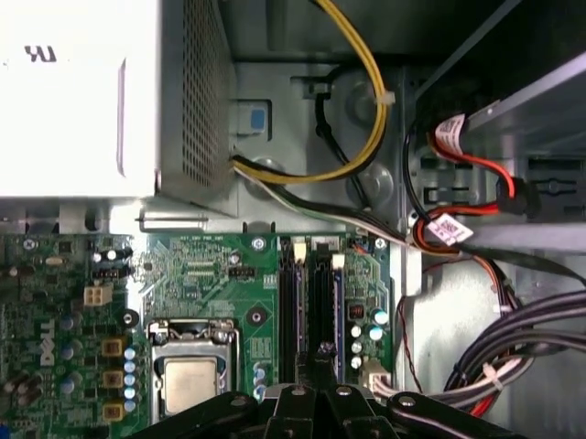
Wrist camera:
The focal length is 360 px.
[request] what depth is the pale metal power supply box located at (73, 92) at
Use a full sentence.
[reply] The range from the camera to the pale metal power supply box located at (73, 92) is 73 millimeters.
[request] I need to know: is pixel (239, 315) nearer the camera than pixel (139, 205) is?
[reply] no
[request] Please tell me the depth of pixel (75, 240) as seen from the camera. Use a full sentence.
[reply] The image puts pixel (75, 240) at a depth of 211 millimeters.
[request] So how far is pixel (113, 80) from the pale metal power supply box located at (73, 92)? Use a full sentence.
[reply] Taking depth into account, pixel (113, 80) and the pale metal power supply box located at (73, 92) are 9 millimeters apart.
